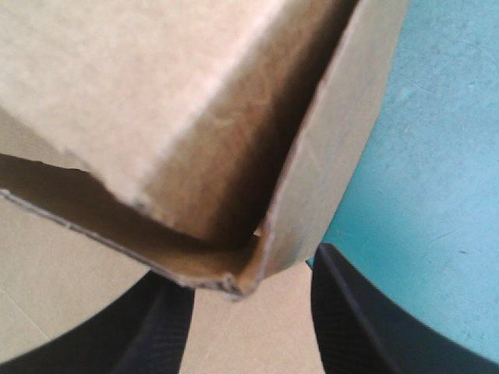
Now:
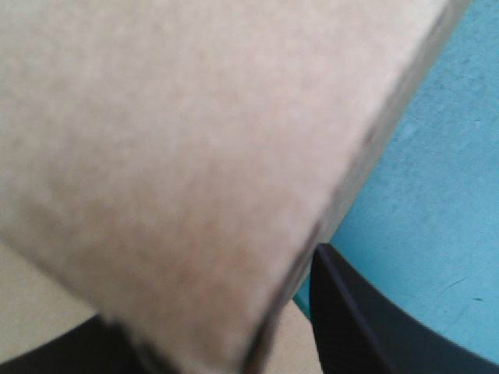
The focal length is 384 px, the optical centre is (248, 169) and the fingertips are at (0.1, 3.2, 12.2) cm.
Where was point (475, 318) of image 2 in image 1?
[459, 269]
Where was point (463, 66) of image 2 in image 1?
[460, 31]
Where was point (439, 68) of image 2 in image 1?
[437, 32]
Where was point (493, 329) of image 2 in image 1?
[475, 280]
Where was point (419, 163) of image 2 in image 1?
[412, 124]
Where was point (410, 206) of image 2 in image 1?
[403, 164]
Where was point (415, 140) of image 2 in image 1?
[410, 102]
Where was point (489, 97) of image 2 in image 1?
[483, 61]
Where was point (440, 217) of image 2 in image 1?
[430, 175]
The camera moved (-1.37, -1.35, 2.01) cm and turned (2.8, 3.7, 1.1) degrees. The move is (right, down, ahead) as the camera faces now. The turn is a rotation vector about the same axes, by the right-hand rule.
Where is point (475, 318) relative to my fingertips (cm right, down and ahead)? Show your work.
Same point in image 1: (459, 269)
Lens distortion: small
With the camera's turn undone = (459, 269) rotated by (-2.8, -3.7, -1.1) degrees = (432, 282)
Disparity in x = 432 - 475 = -43 px
Pixels from centre = 432 - 248 = 184 px
Depth = (focal length × move right - pixels from centre × move ahead) / disparity = (384 × (-1.37) - 184 × 2.01) / (-43) = (-526.08 - 369.84) / (-43) = -895.92 / (-43) = 20.8 cm
Right of the camera = (x - centre x) × depth / focal length = (475 - 248) × 20.8 / 384 = 12.3 cm
Down from the camera = (y - centre y) × depth / focal length = (318 - 169) × 20.8 / 384 = 8.1 cm
From the fingertips = (right, down, depth) - fingertips = (12.3, 8.1, 20.8) - (0.1, 3.2, 12.2) = (12.2, 4.9, 8.6) cm
Would closing now pinch that exact spot? no
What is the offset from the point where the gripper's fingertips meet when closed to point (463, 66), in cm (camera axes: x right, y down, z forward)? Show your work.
Same point in image 1: (460, 31)
Lens distortion: small
With the camera's turn undone = (460, 31) rotated by (-2.8, -3.7, -1.1) degrees = (423, 52)
Disparity in x = 423 - 463 = -40 px
Pixels from centre = 423 - 248 = 175 px
Depth = (focal length × move right - pixels from centre × move ahead) / disparity = (384 × (-1.37) - 175 × 2.01) / (-40) = (-526.08 - 351.75) / (-40) = -877.83 / (-40) = 21.9 cm
Right of the camera ≈ 12.1 cm
Down from the camera ≈ -5.8 cm
From the fingertips = (right, down, depth) - fingertips = (12.1, -5.8, 21.9) - (0.1, 3.2, 12.2) = (12.0, -9.0, 9.7) cm
Would closing now pinch that exact spot? no
